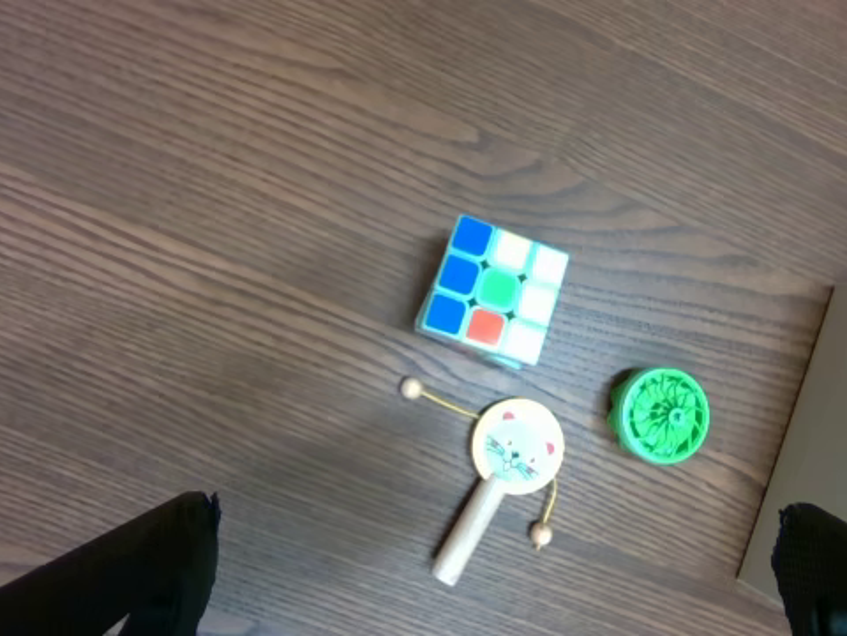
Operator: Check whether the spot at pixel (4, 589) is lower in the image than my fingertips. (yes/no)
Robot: yes
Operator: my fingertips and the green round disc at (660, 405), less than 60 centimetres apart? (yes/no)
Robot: yes
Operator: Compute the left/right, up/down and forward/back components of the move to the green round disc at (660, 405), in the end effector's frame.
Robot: 8.6 centimetres right; 10.6 centimetres down; 18.7 centimetres forward
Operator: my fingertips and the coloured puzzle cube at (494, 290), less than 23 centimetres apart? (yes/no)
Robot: yes
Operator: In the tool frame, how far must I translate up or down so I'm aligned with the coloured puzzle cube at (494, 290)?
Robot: 3.2 centimetres down
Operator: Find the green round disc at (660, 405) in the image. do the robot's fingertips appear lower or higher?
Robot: lower
